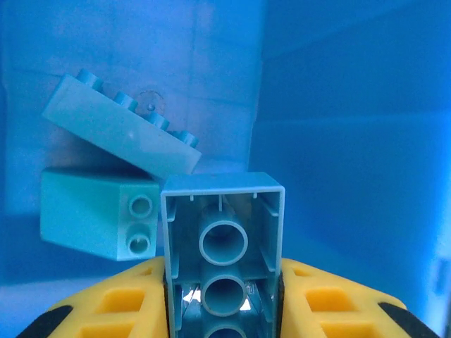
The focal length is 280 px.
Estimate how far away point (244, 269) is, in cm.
8.3
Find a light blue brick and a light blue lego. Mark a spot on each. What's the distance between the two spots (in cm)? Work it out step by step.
Light blue brick: at (99, 215), depth ≈ 11.0 cm
Light blue lego: at (223, 220), depth ≈ 7.4 cm
Gap across the image ≈ 4.9 cm
Depth gap = 11.0 − 7.4 = 3.6 cm
Straight-line distance = √(gap across the image² + depth gap²) = √(4.9² + 3.6²) = 6.1 cm
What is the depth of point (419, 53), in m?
0.084
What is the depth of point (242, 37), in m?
0.159
